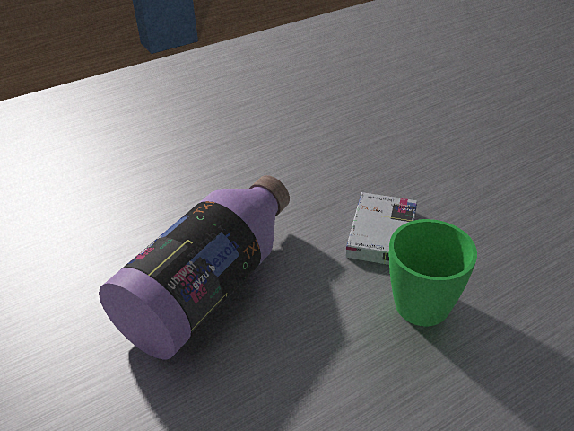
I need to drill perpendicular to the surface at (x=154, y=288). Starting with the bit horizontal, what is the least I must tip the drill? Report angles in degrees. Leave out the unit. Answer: 67
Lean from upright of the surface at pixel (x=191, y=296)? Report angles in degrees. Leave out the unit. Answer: 31
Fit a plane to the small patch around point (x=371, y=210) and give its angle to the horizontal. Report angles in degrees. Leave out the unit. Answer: 0
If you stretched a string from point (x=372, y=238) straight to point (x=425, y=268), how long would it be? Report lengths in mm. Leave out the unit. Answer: 48
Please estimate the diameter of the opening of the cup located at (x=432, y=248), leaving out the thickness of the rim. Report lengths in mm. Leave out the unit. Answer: 50
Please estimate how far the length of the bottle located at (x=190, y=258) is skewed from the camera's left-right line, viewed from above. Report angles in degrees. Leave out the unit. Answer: 56
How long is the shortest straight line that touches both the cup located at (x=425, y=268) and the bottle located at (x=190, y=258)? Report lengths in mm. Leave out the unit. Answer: 83
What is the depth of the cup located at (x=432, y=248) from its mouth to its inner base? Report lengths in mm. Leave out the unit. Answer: 53
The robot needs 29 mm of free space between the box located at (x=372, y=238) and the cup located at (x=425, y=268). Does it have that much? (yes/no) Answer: No.
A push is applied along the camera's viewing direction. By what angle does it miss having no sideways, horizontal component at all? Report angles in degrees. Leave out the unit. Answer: 49
